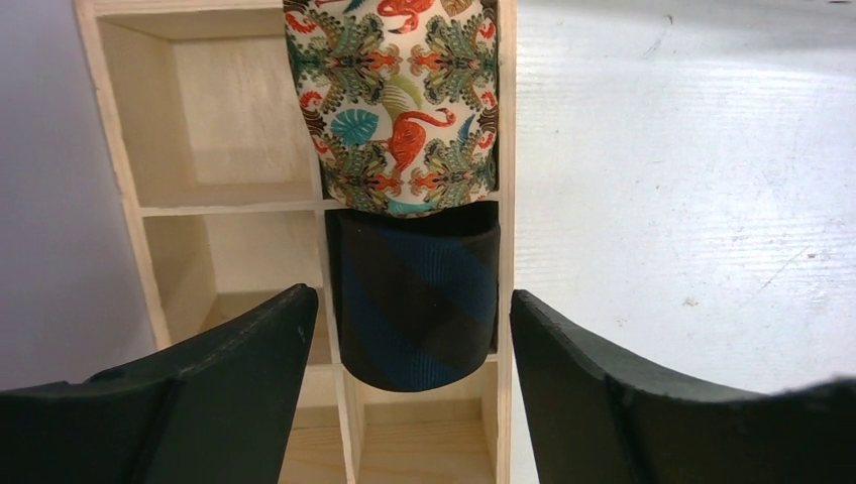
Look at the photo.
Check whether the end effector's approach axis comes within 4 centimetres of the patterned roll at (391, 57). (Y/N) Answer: N
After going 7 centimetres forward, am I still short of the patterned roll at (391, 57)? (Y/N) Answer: N
